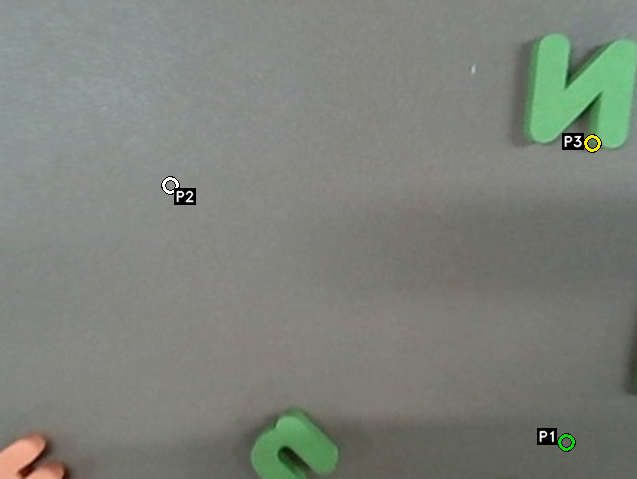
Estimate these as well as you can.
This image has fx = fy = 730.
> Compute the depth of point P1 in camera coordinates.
238 millimetres
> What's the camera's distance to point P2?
233 millimetres
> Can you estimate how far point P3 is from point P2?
133 millimetres
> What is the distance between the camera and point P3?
226 millimetres
